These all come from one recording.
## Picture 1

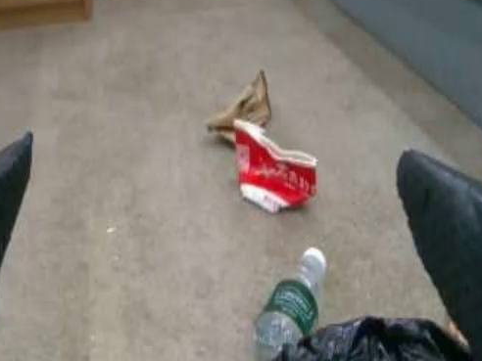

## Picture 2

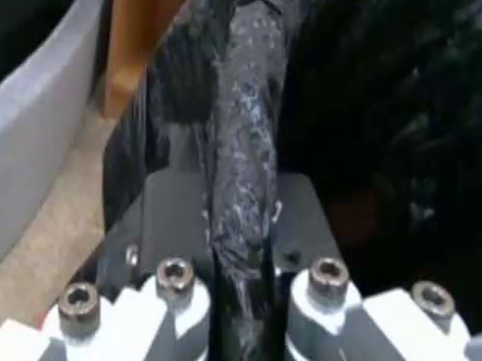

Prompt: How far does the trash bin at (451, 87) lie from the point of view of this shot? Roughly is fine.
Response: Approximately 21 centimetres.

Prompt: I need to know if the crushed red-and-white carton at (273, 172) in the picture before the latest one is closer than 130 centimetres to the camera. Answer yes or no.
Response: Yes.

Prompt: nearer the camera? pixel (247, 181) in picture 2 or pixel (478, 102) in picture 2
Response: Should be pixel (247, 181) in picture 2.

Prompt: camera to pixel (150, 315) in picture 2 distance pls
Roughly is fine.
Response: That's 7 centimetres.

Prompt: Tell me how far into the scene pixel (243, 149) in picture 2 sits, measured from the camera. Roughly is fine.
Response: Roughly 10 centimetres from the viewpoint.

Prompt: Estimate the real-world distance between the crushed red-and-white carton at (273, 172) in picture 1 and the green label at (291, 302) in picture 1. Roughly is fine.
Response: The distance is about 27 centimetres.

